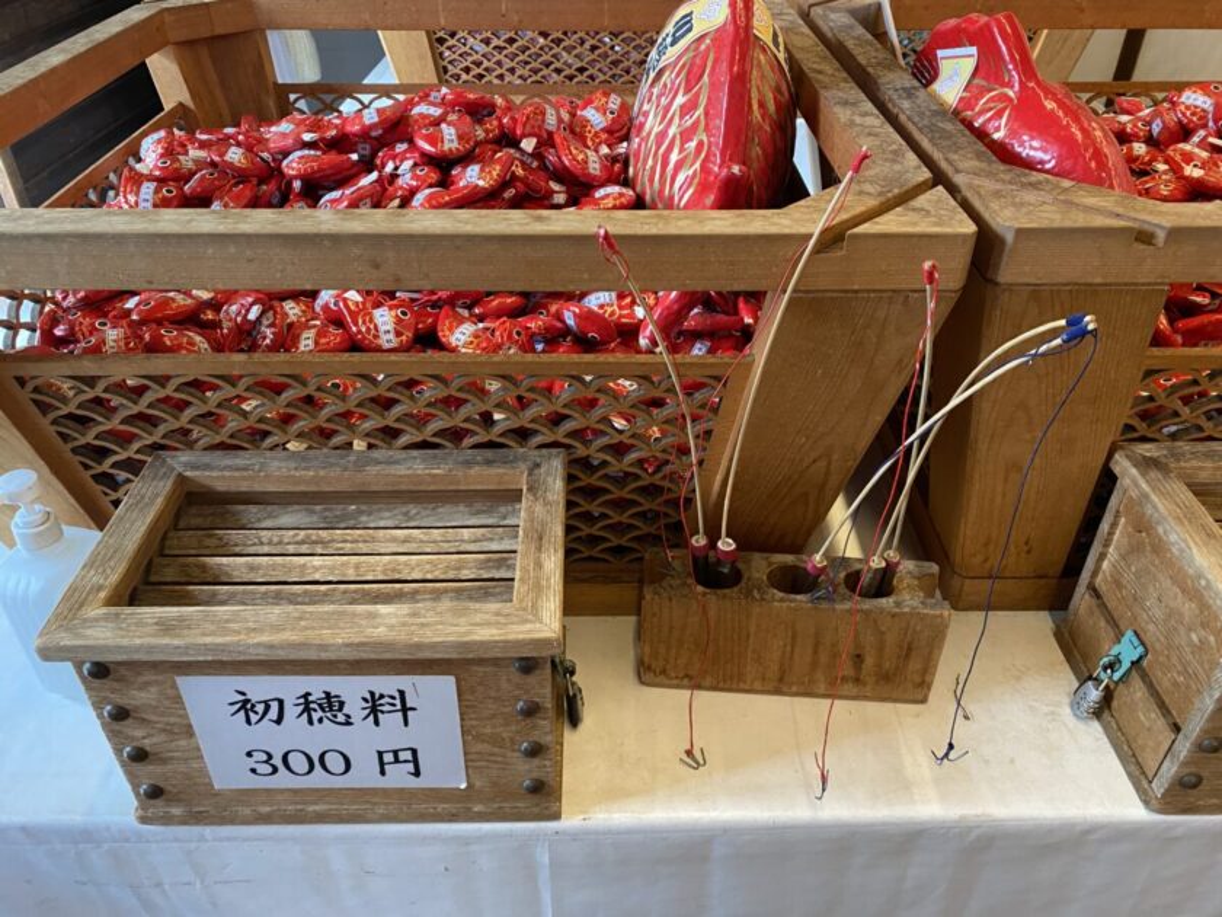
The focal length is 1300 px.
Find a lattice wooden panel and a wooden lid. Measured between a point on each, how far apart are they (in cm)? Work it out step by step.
Lattice wooden panel: pixel (397, 418), depth ≈ 107.6 cm
Wooden lid: pixel (326, 559), depth ≈ 101.5 cm
Gap across the image ≈ 12.1 cm
Depth gap = 107.6 − 101.5 = 6.1 cm
Total distance = √(gap across the image² + depth gap²) = √(12.1² + 6.1²) = 13.6 cm
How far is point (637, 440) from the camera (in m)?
1.08
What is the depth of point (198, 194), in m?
1.45
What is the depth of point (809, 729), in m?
1.11
